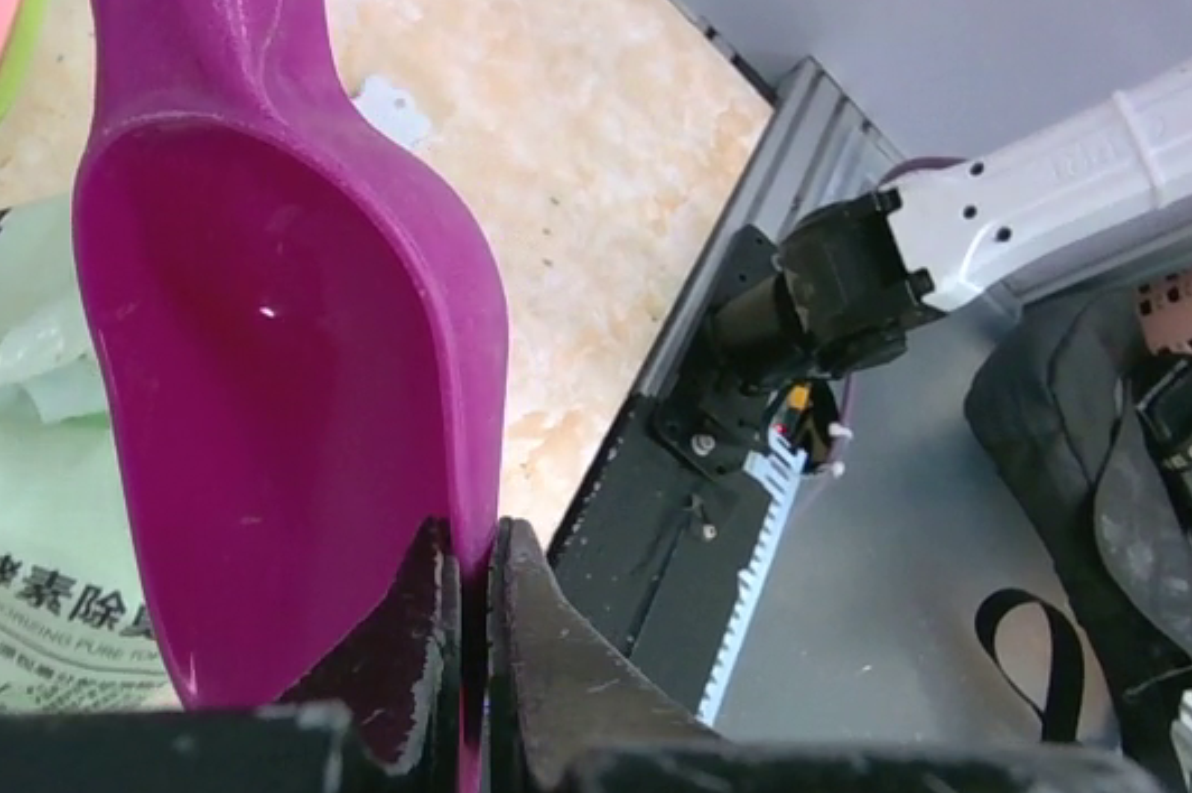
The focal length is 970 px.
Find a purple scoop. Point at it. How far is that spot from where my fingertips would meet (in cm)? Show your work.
Where the fingertips would meet: pixel (479, 545), depth ≈ 14.9 cm
Purple scoop: pixel (283, 252), depth ≈ 14.5 cm
Forward = object depth - fingertip depth = 14.5 - 14.9 = -0.4 cm
Right of the fingertips ≈ -2.9 cm
Down from the fingertips ≈ -4.4 cm
Distance = √(forward² + right² + down²) = √((-0.4)² + (-2.9)² + (-4.4)²) = 5.3 cm
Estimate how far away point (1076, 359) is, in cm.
70.8
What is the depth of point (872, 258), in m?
0.502
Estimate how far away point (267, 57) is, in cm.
10.9
